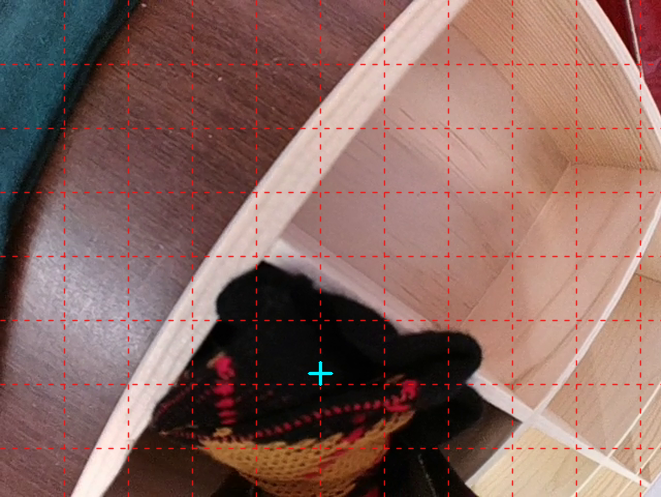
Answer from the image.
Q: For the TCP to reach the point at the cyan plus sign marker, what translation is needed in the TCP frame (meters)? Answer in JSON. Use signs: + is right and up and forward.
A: {"right_m": -0.004, "up_m": 0.049, "forward_m": -0.024}
